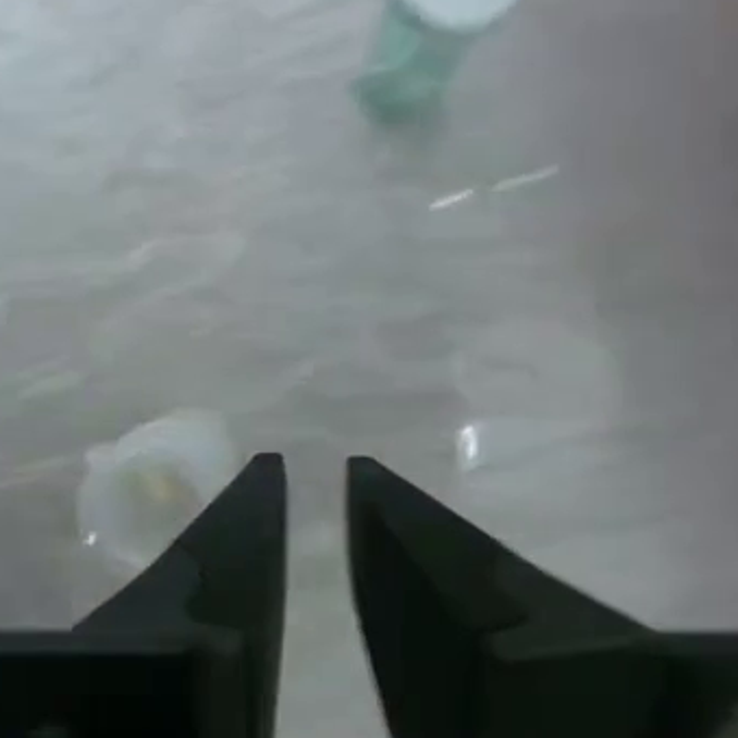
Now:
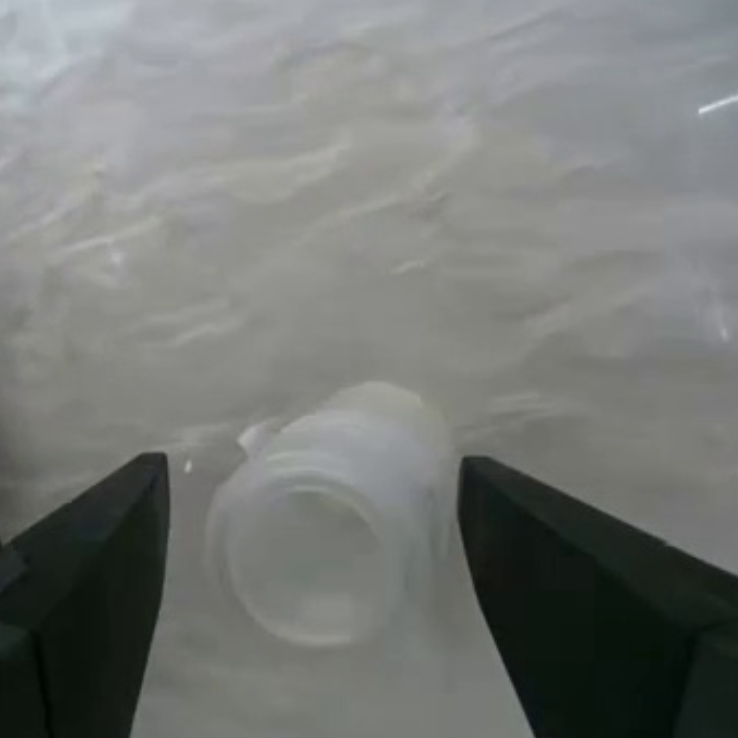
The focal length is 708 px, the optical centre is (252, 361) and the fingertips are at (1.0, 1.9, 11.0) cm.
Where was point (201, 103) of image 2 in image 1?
[40, 211]
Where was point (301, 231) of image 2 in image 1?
[122, 308]
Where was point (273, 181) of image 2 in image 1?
[99, 272]
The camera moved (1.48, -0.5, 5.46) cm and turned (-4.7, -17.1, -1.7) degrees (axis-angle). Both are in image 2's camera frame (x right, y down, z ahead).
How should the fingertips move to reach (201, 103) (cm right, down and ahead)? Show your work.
In image 1: (40, 211)
Lens distortion: small
Without the rotation = (40, 211) rotated by (4.7, 17.1, 1.7) degrees = (261, 153)
Parallax in x = 261 − 201 = 60 px
Pixels from centre = 261 − 252 = 9 px
Depth = (focal length × move right − pixels from centre × move ahead) / parallax = (708 × 1.48 − 9 × 5.46) / 60 = (1047.84 − 49.14) / 60 = 998.7 / 60 = 16.6 cm
Right of the camera = (x − centre x) × depth / focal length = (201 − 252) × 16.6 / 708 = -1.2 cm
Down from the camera = (y − centre y) × depth / focal length = (103 − 361) × 16.6 / 708 = -6.0 cm
From the fingertips = (right, down, depth) − fingertips = (-1.2, -6.0, 16.6) − (1.0, 1.9, 11.0) = (-2.2, -7.9, 5.6) cm
If I closed now, would that point be between the fingertips? no
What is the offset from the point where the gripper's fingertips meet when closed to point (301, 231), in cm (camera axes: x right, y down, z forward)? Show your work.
In image 1: (122, 308)
Lens distortion: small
Without the rotation = (122, 308) rotated by (4.7, 17.1, 1.7) degrees = (337, 249)
Parallax in x = 337 − 301 = 36 px
Pixels from centre = 337 − 252 = 85 px
Depth = (focal length × move right − pixels from centre × move ahead) / parallax = (708 × 1.48 − 85 × 5.46) / 36 = (1047.84 − 464.1) / 36 = 583.74 / 36 = 16.2 cm
Right of the camera = (x − centre x) × depth / focal length = (301 − 252) × 16.2 / 708 = 1.1 cm
Down from the camera = (y − centre y) × depth / focal length = (231 − 361) × 16.2 / 708 = -3.0 cm
From the fingertips = (right, down, depth) − fingertips = (1.1, -3.0, 16.2) − (1.0, 1.9, 11.0) = (0.1, -4.9, 5.2) cm
If I closed now, would that point be between the fingertips? no
